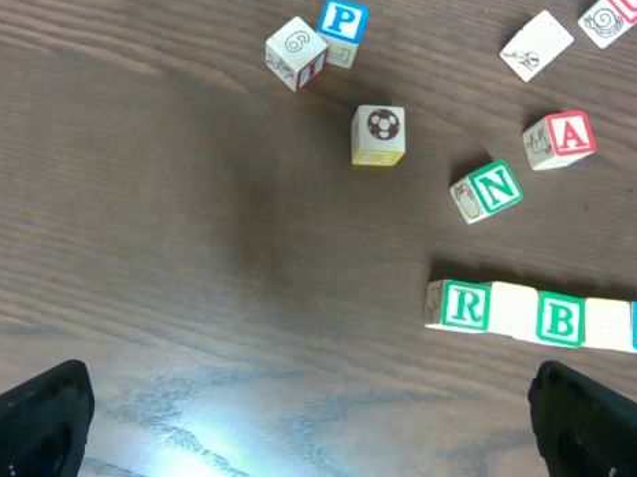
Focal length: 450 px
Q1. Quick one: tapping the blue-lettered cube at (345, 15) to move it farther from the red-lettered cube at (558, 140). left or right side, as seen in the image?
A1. Right.

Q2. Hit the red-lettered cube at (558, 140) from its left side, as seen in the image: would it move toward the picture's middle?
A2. No.

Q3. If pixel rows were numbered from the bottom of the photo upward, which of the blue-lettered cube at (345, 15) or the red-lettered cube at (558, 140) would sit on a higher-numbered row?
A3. The blue-lettered cube.

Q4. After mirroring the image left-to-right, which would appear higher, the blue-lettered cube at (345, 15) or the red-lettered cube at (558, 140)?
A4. The blue-lettered cube.

